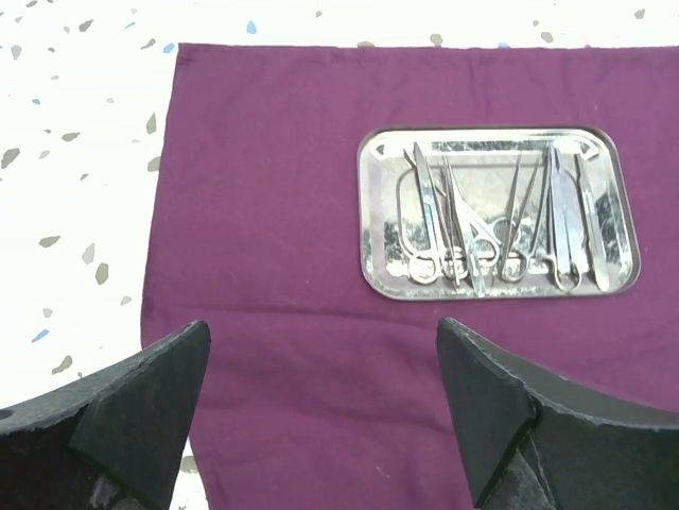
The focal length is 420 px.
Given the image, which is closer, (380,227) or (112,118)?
(380,227)

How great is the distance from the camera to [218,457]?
31.8cm

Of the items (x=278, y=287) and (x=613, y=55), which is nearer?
(x=278, y=287)

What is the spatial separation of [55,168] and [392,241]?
0.325m

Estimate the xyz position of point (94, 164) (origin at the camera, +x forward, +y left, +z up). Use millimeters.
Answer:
(390, 239, 90)

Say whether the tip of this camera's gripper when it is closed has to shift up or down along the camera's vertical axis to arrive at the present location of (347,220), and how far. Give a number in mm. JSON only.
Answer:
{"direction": "up", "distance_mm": 58}

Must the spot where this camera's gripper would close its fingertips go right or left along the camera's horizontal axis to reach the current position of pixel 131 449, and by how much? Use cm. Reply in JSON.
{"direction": "left", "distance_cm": 3.9}

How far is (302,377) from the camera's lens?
33.7cm

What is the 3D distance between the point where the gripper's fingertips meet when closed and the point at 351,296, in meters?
0.205

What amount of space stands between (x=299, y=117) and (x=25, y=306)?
0.970 feet

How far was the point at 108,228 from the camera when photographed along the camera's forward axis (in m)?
0.371

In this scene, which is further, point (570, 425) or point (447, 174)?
point (447, 174)

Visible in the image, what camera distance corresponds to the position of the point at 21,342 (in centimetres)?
34.3

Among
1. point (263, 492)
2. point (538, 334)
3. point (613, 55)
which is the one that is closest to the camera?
point (263, 492)

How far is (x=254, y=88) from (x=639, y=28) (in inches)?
16.38

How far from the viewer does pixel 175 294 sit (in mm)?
354

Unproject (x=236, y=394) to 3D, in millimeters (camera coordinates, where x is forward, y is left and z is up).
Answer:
(332, 89, -110)

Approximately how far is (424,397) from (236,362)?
156mm

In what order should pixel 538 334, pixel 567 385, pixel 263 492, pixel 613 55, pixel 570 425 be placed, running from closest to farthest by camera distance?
pixel 570 425 → pixel 567 385 → pixel 263 492 → pixel 538 334 → pixel 613 55

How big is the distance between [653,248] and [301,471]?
1.180ft

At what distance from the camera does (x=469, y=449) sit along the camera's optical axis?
0.113 m

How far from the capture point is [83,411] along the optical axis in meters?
0.075

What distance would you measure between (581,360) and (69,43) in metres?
0.584

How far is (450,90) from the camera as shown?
411 mm

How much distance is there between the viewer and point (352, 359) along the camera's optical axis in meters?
0.341

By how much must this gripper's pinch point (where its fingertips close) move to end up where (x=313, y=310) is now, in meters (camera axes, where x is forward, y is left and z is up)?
(0.203, 0.020, -0.020)

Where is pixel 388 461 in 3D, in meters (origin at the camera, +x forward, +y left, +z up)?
(0.320, -0.033, -0.158)
